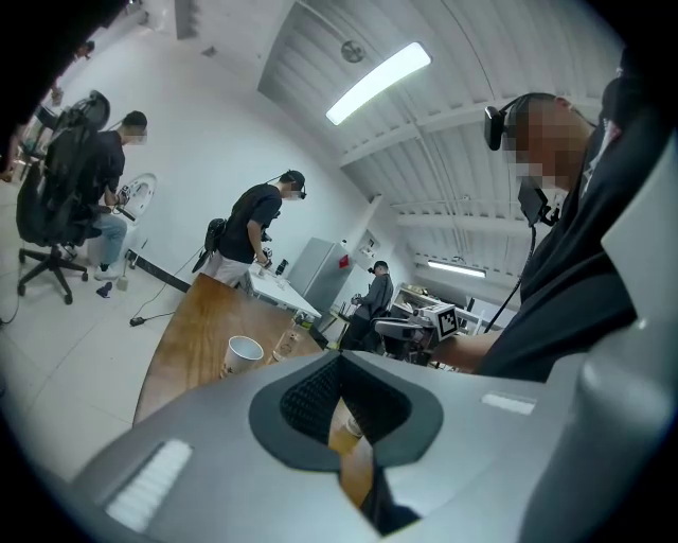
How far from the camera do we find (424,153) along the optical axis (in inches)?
60.59

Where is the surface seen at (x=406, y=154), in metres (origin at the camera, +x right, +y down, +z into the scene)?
(0.869, -1.488, 1.699)

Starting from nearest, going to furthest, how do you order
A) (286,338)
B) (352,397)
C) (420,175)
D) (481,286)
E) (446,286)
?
1. (352,397)
2. (286,338)
3. (420,175)
4. (481,286)
5. (446,286)

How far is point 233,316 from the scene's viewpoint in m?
0.523

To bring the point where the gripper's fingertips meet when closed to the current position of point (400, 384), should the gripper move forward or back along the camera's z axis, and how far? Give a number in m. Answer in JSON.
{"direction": "back", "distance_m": 0.045}

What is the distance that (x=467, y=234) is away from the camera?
2269 millimetres

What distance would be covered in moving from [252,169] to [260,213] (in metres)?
1.176

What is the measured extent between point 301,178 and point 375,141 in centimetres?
121.1

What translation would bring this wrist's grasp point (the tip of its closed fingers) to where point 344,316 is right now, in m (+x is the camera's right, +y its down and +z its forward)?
(0.080, 0.599, 2.078)

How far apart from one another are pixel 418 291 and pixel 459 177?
249.3cm

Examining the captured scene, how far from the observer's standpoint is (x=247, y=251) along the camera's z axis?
1.100 metres

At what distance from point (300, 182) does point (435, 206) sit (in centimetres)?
213.9

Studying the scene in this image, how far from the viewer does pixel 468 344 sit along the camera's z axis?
10.92 inches

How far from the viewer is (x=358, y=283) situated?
2.800 m

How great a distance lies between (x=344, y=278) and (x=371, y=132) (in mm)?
1963

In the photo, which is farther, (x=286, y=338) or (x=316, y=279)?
(x=316, y=279)

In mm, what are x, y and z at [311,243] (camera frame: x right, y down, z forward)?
(-365, -369, 2163)

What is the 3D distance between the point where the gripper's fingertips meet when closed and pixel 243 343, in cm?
31.2

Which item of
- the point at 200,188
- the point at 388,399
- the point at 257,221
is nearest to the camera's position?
the point at 388,399

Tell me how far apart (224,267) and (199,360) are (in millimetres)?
998

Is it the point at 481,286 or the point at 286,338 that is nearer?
the point at 286,338

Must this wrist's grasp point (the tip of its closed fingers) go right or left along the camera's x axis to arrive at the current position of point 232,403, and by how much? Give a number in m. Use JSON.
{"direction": "left", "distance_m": 0.057}

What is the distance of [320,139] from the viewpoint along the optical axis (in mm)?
2023

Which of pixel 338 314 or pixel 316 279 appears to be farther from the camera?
pixel 338 314

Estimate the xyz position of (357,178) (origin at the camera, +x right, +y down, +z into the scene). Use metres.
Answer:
(0.330, -1.588, 2.544)

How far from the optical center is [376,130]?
1591 mm

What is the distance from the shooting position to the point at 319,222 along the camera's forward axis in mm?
2320
